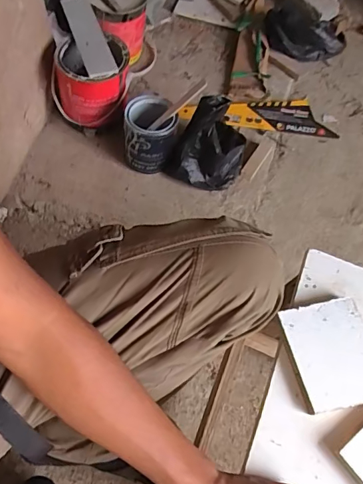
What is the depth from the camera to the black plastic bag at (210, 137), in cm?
89.2
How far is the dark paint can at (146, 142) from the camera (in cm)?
90.2
